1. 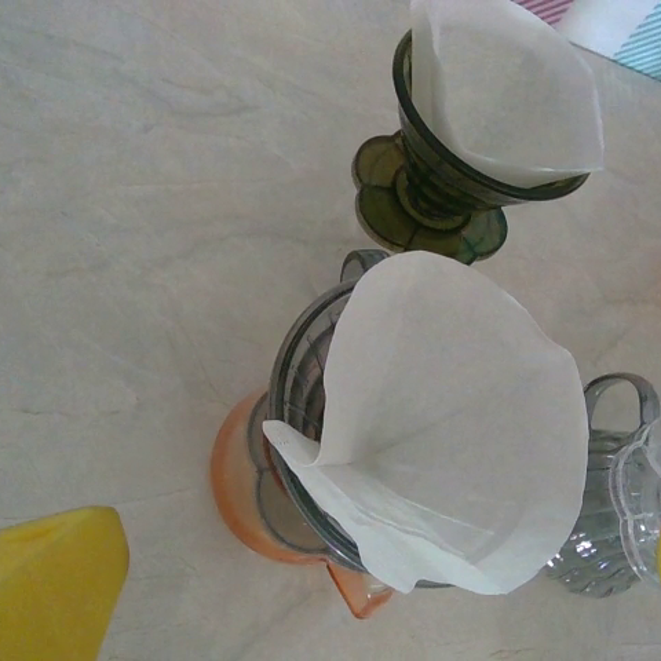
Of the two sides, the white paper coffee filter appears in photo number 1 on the right.
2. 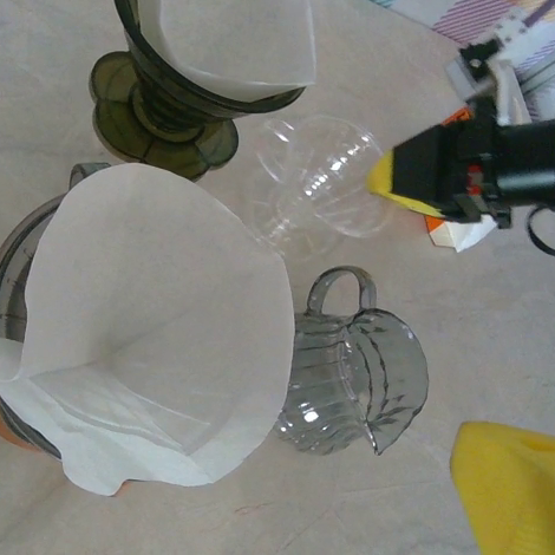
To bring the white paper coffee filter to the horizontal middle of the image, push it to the right.
